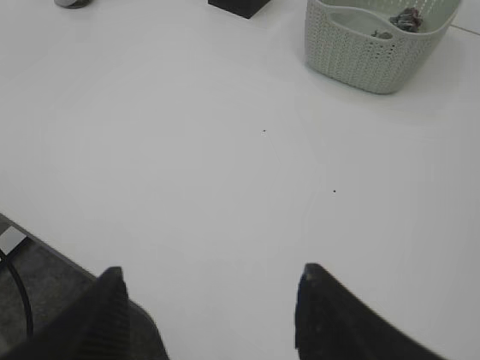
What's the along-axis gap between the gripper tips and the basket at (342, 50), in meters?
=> 0.391 m
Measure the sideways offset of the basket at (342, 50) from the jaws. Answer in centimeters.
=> 15.7 cm to the right
